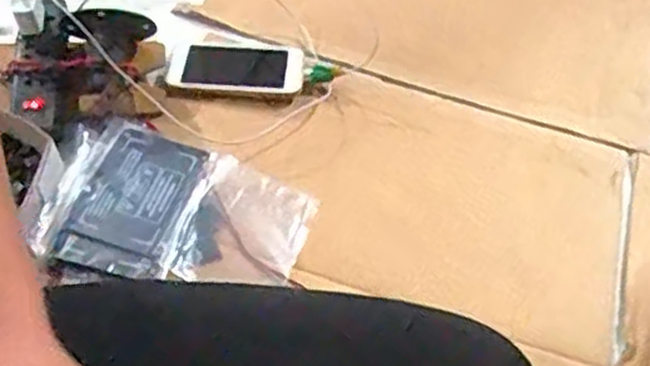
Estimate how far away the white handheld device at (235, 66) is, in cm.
93.3
